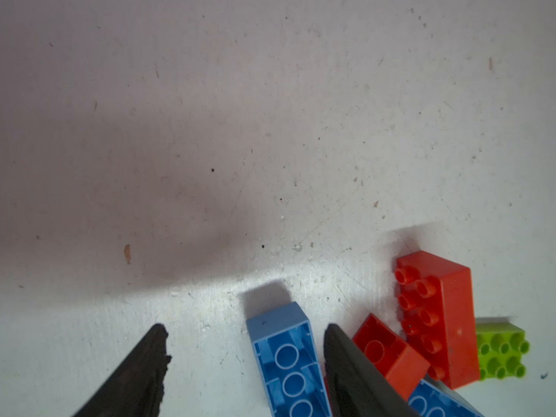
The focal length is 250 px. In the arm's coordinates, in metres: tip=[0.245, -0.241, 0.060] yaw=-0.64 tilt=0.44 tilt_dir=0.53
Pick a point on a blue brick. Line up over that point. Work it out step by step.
Blue brick: pixel (279, 330)
Going straight down, the gripper lands at: (225, 285)
Offset right in the image ~ 0.024 m
Offset up in the image ~ -0.014 m
Image right, in the arm's axes = (cos(yaw), sin(yaw)) = (cos(-0.64), sin(-0.64)) = (0.802, -0.597)
Image up, in the arm's axes = (-sin(yaw), cos(yaw)) = (0.597, 0.802)
Move = offset right * image right + offset up * image up = 0.024 * (0.802, -0.597) + (-0.014) * (0.597, 0.802) = (0.011, -0.026) m
Goal = tip + move = (0.245, -0.241) + (0.011, -0.026) = (0.256, -0.267) m
Length of the move = sqrt(0.011**2 + (-0.026)**2) = 0.028 m
Lined up already (within 0.02 m)? 0.028 >= 0.02, so no
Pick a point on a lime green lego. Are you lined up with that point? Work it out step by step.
Lime green lego: pixel (502, 342)
Going straight down, the gripper lands at: (225, 285)
Offset right in the image ~ 0.179 m
Offset up in the image ~ -0.044 m
Image right, in the arm's axes = (cos(yaw), sin(yaw)) = (cos(-0.64), sin(-0.64)) = (0.802, -0.597)
Image up, in the arm's axes = (-sin(yaw), cos(yaw)) = (0.597, 0.802)
Move = offset right * image right + offset up * image up = 0.179 * (0.802, -0.597) + (-0.044) * (0.597, 0.802) = (0.117, -0.142) m
Goal = tip + move = (0.245, -0.241) + (0.117, -0.142) = (0.362, -0.383) m
Length of the move = sqrt(0.117**2 + (-0.142)**2) = 0.184 m
Lined up (within 0.02 m)? 0.184 >= 0.02, so no
